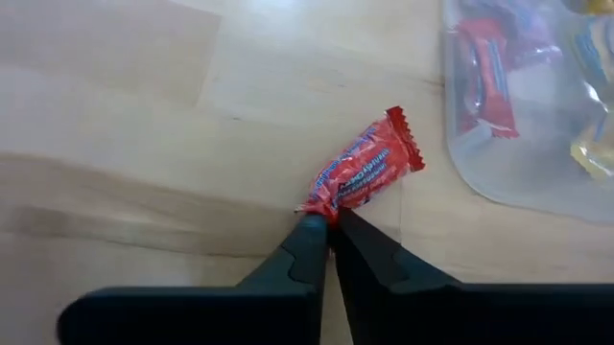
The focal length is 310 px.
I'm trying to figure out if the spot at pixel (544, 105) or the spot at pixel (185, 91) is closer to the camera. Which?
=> spot at pixel (185, 91)
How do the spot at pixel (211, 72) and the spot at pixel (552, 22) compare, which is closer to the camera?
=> spot at pixel (211, 72)
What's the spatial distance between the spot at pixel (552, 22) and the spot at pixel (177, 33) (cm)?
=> 18.0
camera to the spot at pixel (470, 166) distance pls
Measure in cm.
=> 12.6
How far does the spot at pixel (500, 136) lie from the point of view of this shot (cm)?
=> 13.1
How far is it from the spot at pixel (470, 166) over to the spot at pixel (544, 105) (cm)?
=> 5.5
